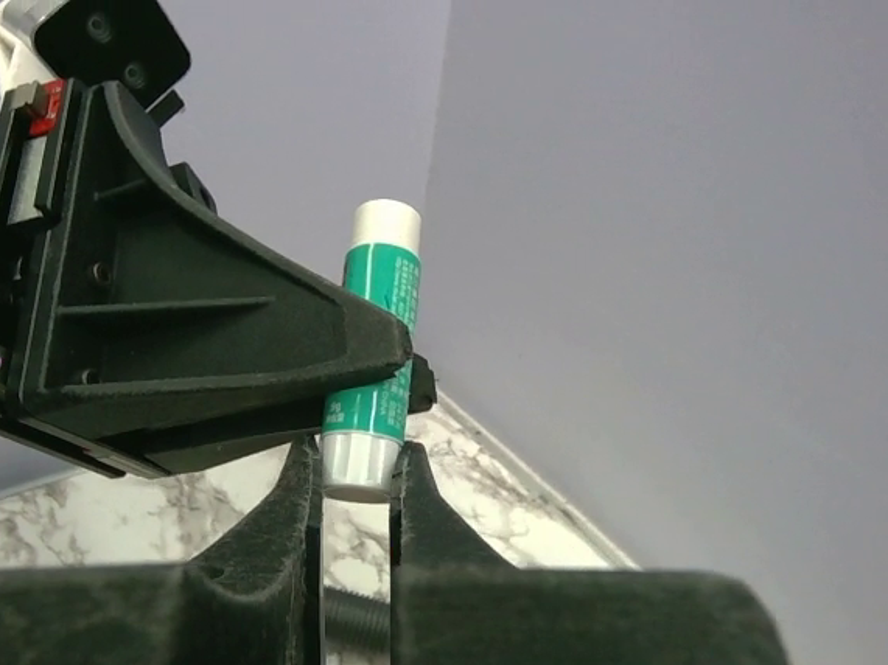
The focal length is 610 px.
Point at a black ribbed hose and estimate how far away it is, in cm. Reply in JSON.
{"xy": [356, 620], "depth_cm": 52.1}
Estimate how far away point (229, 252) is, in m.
0.151
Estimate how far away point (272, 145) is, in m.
0.650
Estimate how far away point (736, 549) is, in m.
0.581
